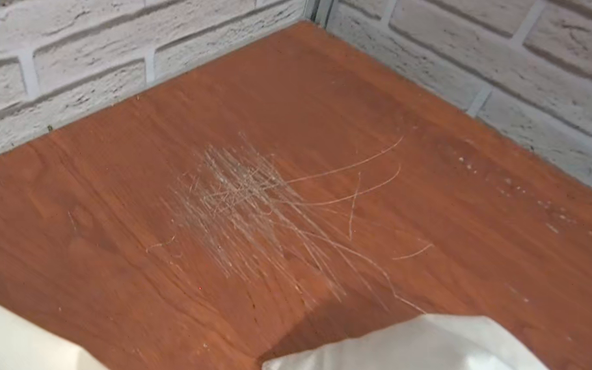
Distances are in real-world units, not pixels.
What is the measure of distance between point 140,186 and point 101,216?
45 mm

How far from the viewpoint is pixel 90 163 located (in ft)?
1.21

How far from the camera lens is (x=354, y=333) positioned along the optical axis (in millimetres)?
324

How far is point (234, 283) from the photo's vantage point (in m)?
0.32

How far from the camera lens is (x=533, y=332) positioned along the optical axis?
1.206 feet

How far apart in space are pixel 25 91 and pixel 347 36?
42.2cm

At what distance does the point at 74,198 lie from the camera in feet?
1.11

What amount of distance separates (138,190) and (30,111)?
0.516ft

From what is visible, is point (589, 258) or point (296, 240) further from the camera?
point (589, 258)

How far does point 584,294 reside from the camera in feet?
1.33

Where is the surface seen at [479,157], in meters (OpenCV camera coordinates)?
(0.169, -0.021, 0.493)

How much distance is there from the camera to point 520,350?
0.887 feet

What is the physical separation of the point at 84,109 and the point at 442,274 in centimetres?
38.3

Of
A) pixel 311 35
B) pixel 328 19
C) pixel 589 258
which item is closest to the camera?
pixel 589 258

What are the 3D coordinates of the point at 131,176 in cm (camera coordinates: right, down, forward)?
(-14.6, -0.7, 36.9)

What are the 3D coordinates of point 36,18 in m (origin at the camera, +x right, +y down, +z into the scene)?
(-0.232, -0.141, 0.365)

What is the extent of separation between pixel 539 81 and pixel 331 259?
1.028 ft

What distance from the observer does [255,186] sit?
39.5cm

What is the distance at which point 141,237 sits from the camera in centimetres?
33.1

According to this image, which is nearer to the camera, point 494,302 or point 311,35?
point 494,302

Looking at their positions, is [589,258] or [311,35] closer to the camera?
[589,258]

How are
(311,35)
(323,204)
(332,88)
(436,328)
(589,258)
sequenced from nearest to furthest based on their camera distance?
(436,328) < (323,204) < (589,258) < (332,88) < (311,35)

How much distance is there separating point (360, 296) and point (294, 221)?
3.08 inches
